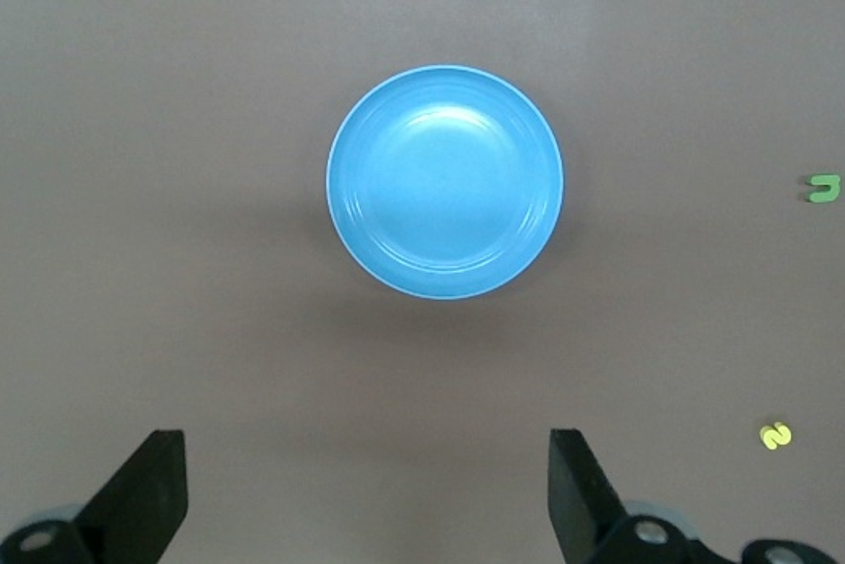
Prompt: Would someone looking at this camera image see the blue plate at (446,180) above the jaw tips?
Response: yes

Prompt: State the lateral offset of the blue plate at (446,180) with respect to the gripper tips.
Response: 4.3 centimeters right

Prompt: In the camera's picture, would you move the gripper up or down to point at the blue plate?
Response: up

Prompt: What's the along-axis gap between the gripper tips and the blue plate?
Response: roughly 37.4 centimeters

